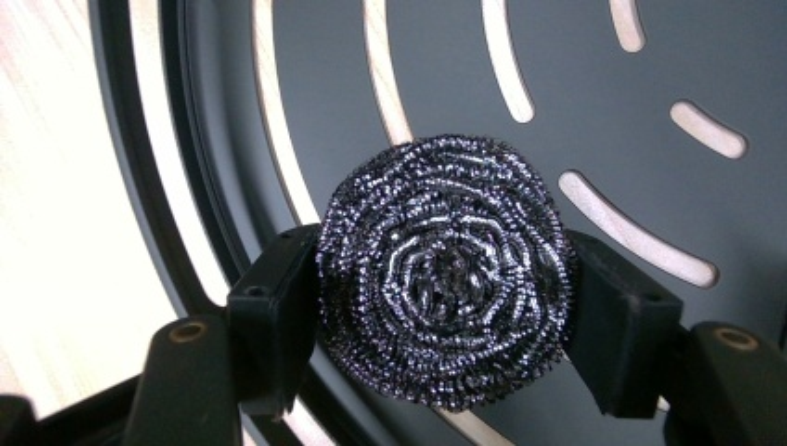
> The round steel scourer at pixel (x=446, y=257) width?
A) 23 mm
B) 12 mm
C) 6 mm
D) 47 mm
D
